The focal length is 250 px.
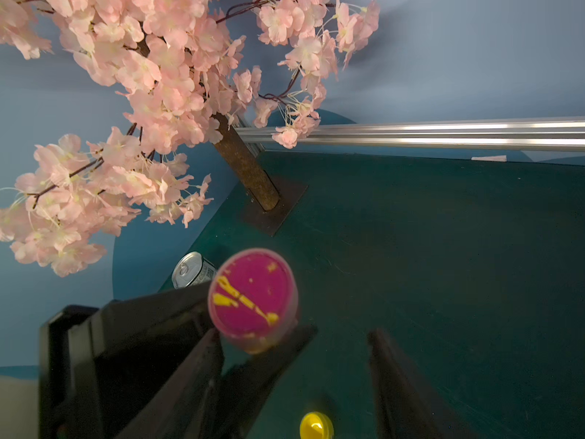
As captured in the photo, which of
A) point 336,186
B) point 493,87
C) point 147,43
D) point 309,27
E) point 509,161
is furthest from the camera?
point 336,186

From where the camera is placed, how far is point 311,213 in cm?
53.9

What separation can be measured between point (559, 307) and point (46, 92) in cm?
81.7

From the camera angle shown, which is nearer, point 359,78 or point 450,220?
point 450,220

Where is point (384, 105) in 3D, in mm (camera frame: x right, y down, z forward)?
(182, -210, 475)

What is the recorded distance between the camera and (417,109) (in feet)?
1.467

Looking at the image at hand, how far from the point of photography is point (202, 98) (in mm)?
332

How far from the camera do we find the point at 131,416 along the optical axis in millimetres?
100

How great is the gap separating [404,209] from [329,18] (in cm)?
30.7

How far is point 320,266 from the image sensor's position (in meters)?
0.453

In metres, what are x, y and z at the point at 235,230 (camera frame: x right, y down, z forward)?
(-0.141, 0.023, 0.615)

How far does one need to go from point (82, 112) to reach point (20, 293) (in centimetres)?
34.2

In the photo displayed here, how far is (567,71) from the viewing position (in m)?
0.299

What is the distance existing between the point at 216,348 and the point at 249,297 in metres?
0.022

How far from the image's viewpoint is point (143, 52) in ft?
0.910

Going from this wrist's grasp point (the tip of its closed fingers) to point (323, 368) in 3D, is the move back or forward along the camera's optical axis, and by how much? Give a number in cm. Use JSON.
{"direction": "forward", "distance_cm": 26.1}

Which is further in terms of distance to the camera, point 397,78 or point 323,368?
point 397,78

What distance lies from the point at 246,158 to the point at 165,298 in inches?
16.36

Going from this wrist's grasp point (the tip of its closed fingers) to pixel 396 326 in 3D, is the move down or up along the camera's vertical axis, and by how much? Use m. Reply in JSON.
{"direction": "down", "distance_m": 0.092}

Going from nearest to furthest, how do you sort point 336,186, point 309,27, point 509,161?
point 309,27
point 509,161
point 336,186

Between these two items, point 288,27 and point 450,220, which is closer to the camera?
point 288,27

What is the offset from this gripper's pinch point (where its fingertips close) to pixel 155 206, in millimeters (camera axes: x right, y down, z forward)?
(-179, -62, 223)

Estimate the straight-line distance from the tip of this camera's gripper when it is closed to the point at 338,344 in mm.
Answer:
305

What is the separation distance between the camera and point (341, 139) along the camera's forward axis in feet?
1.744

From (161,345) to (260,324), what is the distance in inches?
2.11

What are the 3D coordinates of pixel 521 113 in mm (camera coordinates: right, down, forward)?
(343, -148, 361)

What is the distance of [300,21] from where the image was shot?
29.4 centimetres
